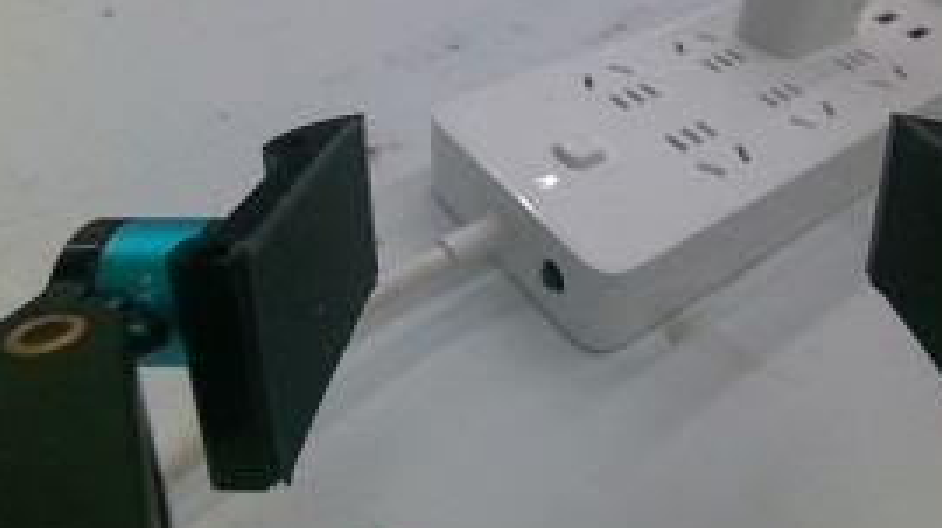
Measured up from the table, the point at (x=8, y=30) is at 0.0 in.
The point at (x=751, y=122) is 1.2 in above the table.
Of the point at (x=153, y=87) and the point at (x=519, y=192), the point at (x=153, y=87) is lower.
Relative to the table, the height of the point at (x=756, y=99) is 1.2 in.
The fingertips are 3.5 in off the table.
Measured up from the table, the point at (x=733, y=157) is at 1.2 in.
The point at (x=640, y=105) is 1.2 in above the table.
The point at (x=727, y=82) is 1.2 in above the table.
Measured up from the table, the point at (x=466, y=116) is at 1.2 in.
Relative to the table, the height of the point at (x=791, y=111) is 1.2 in.
